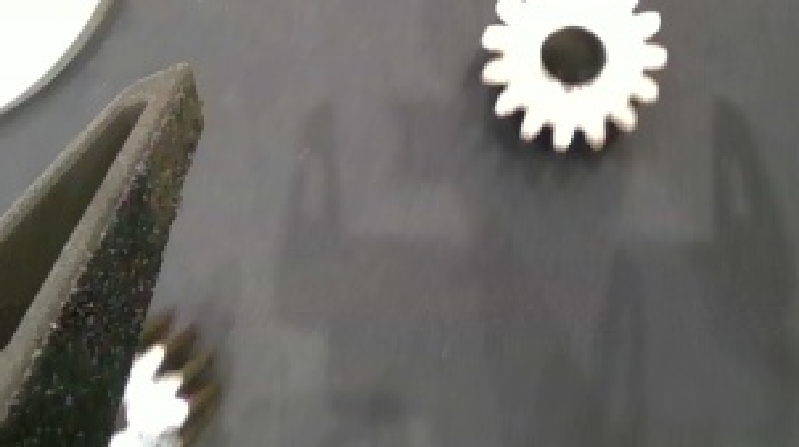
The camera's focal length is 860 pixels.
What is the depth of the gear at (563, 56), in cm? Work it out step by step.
Real span ≈ 3.9 cm
Endpoints: (496, 56), (665, 56)
Span in the image = 665 - 496 = 169 px
Depth = focal length × real span / span in the image = 860 × 3.9 / 169 = 19.8 cm
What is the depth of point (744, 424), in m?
0.225
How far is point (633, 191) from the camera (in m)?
0.225
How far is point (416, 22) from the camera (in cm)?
22.7
